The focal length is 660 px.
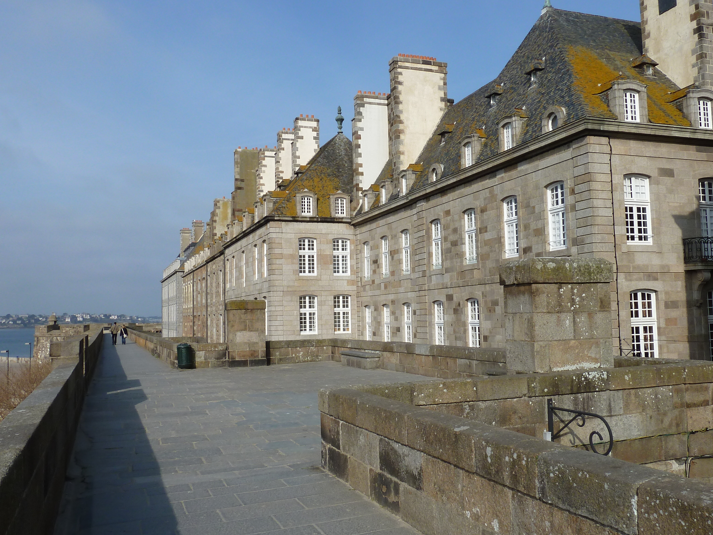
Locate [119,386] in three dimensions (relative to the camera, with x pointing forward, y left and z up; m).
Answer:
(16.90, 6.06, -3.04)

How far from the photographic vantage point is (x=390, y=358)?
18684 millimetres

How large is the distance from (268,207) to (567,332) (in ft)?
99.3

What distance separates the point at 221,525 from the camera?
540 centimetres

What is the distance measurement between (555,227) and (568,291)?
13.3 m

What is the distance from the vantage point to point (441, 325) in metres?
27.7

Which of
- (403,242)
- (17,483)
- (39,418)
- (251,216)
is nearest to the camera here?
(17,483)

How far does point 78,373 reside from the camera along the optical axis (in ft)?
37.4

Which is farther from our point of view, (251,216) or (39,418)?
(251,216)

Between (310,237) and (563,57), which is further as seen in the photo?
(310,237)

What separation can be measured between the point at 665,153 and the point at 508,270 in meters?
14.9

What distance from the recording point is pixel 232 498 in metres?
6.17

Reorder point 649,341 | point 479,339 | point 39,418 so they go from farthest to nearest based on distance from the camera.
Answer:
point 479,339 > point 649,341 > point 39,418

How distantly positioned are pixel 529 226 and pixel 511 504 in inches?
755

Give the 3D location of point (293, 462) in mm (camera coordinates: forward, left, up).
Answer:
(7557, 718, -2243)

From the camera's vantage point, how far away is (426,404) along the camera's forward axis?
6935 millimetres

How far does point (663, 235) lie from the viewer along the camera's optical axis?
20.9 meters

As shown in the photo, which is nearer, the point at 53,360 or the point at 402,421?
the point at 402,421

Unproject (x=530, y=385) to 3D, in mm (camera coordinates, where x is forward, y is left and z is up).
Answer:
(7542, -2008, -1362)

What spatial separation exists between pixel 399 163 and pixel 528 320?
83.3ft

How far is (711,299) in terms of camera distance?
70.9 feet

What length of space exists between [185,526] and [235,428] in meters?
4.66

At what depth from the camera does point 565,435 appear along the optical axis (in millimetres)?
7712
